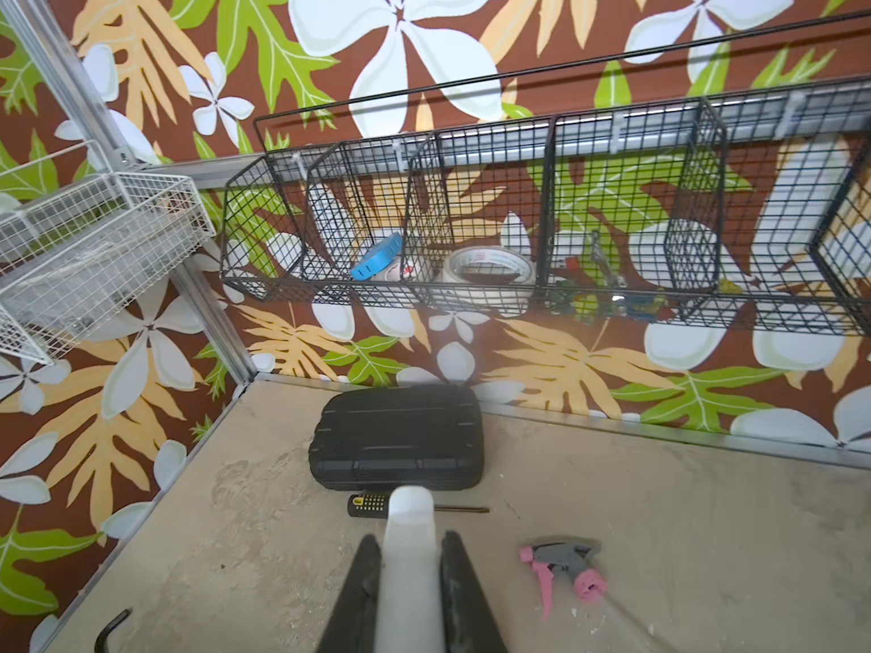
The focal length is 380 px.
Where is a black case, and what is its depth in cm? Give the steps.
Pixel: (391, 435)
Endpoints: (313, 438), (482, 437)
Span in the image = √((482 - 313)² + (438 - 437)²) = 169 px
Actual span ≈ 24.4 cm
Depth = focal length · actual span / span in the image = 380 · 24.4 / 169 = 54.9 cm
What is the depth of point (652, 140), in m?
0.329
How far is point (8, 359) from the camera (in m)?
0.487
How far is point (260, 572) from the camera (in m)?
0.508
